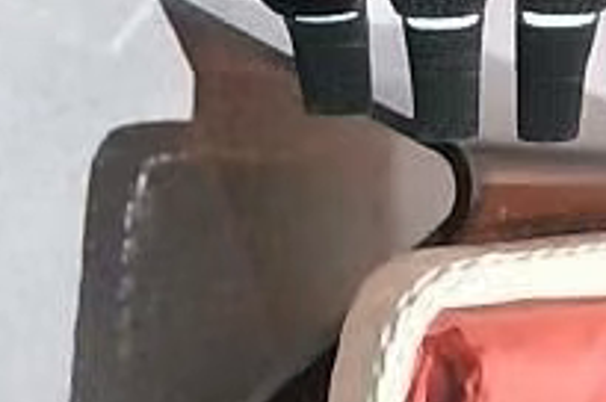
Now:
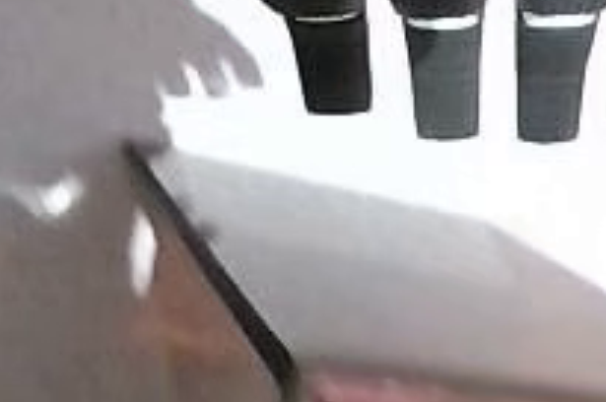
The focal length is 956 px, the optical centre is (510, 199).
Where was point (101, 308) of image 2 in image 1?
[160, 137]
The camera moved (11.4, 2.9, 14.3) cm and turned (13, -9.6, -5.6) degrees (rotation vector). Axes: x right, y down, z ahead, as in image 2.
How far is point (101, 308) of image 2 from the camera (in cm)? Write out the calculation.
Same point in image 1: (160, 137)
Lens distortion: small
Corrected for the turn = (160, 137) rotated by (-13, 9.6, 5.6) degrees = (328, 328)
Parallax in x = 328 - 101 = 227 px
Pixels from centre = 328 - 510 = -182 px
Depth = (focal length · move right - pixels from centre · move ahead) / parallax = (956 · 11.4 - (-182) · 14.3) / 227 = (10898.4 - (-2602.6)) / 227 = 13501 / 227 = 59.5 cm
